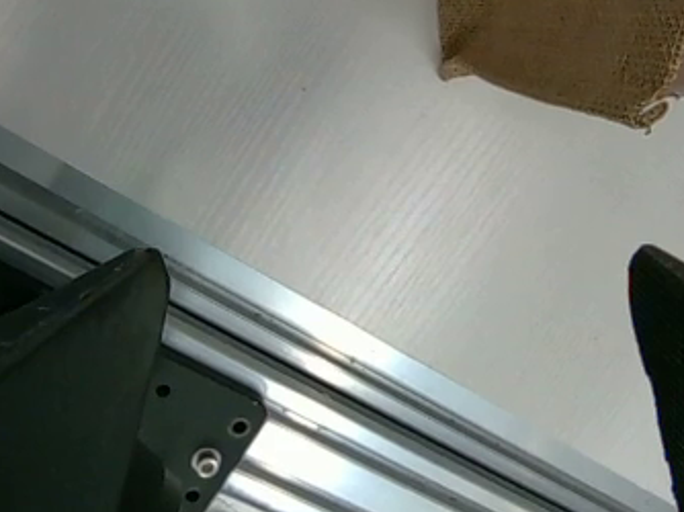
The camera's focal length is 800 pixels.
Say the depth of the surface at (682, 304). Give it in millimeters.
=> 120
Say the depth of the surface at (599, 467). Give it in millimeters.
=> 450
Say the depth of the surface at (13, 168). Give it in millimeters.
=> 333
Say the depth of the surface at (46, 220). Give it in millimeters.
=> 344
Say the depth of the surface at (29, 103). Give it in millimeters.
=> 324
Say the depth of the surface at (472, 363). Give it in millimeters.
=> 409
